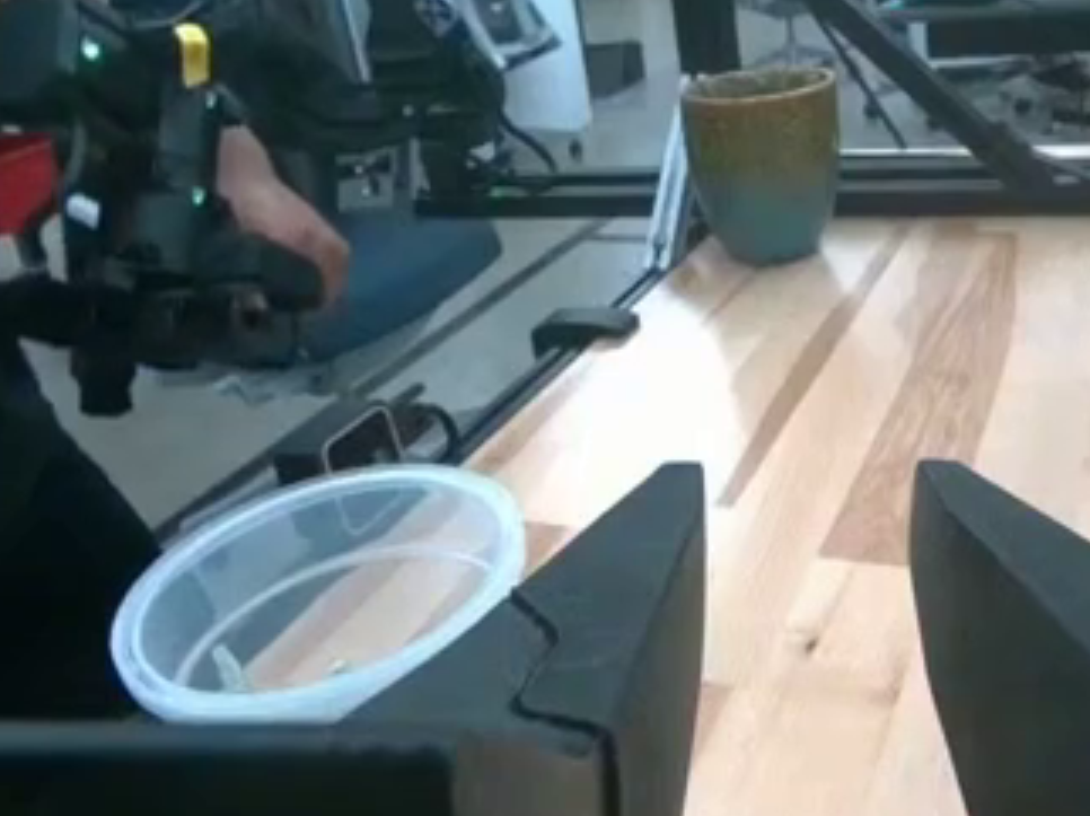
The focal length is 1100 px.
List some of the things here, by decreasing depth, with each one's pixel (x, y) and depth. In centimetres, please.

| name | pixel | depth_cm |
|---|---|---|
| brown ceramic pot | [763, 147] | 67.6 |
| clear plastic bowl | [302, 604] | 33.2 |

